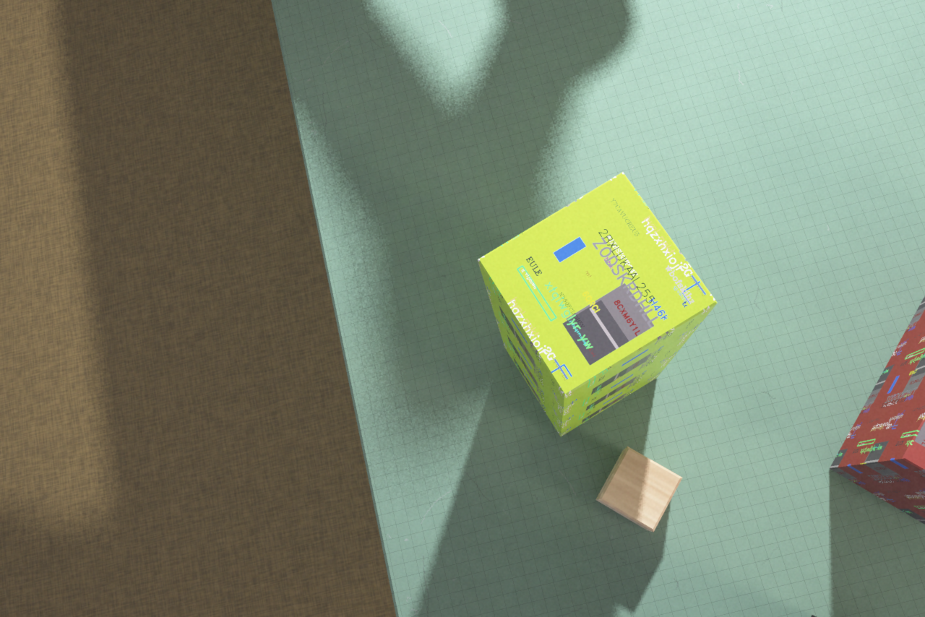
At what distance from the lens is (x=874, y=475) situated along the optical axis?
44.0 centimetres

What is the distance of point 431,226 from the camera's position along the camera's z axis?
1.813ft

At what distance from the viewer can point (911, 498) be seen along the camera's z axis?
437 mm

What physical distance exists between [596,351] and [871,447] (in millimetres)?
212

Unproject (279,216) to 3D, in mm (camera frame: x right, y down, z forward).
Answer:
(-294, -148, 1269)

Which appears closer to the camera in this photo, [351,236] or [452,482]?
[452,482]

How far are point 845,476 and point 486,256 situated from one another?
0.291m

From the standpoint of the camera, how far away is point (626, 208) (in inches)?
13.18

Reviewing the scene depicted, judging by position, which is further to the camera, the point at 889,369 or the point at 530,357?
the point at 889,369

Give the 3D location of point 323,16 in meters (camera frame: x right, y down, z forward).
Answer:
(-0.106, -0.223, 0.604)

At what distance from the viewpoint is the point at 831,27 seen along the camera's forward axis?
555 millimetres

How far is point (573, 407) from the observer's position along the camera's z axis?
1.242 ft

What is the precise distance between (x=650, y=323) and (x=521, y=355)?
11.0cm

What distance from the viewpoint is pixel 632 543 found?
0.488m

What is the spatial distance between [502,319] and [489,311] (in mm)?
134

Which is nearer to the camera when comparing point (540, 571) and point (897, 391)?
point (897, 391)

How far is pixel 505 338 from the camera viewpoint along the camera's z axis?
464 millimetres
